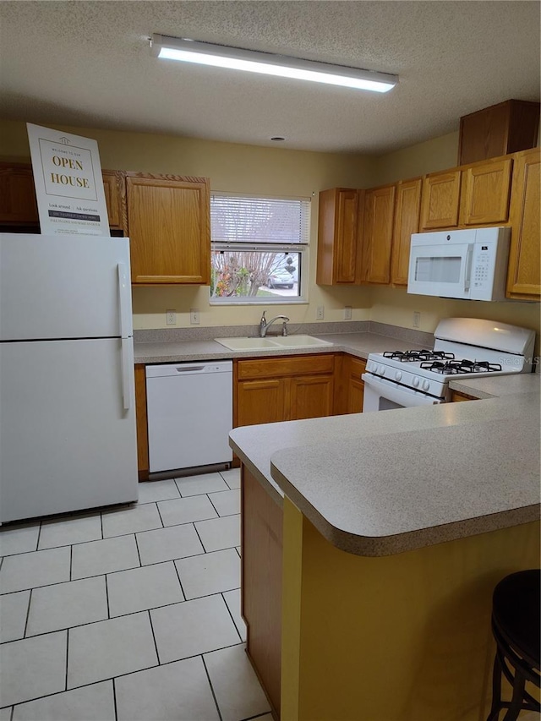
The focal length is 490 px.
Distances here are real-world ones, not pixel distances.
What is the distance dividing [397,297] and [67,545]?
10.00ft

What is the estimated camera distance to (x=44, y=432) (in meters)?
2.82

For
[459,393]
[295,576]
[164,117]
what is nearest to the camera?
[295,576]

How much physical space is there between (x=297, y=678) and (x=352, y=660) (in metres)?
0.15

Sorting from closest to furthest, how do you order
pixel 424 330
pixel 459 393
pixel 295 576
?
pixel 295 576, pixel 459 393, pixel 424 330

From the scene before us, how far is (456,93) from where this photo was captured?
265 centimetres

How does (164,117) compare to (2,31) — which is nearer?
(2,31)

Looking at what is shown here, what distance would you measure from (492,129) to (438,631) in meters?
2.72

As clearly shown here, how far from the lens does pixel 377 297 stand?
175 inches

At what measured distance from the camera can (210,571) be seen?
2453 millimetres

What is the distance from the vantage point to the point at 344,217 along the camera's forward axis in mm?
3977

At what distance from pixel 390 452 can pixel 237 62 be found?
189cm

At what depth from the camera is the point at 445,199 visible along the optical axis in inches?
122

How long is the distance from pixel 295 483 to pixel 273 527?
58 cm

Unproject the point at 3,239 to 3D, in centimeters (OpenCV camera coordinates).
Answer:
(-140, -63, 256)

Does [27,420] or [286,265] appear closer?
[27,420]

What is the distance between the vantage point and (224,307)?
4020mm

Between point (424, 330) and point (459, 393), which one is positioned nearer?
point (459, 393)

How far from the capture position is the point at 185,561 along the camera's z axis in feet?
8.32

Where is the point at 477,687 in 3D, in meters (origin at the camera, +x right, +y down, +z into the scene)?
(0.61, 0.97, 1.45)

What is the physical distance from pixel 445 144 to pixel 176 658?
3.55m

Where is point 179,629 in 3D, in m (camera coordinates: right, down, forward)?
(-0.38, 1.14, 2.07)

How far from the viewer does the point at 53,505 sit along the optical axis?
114 inches
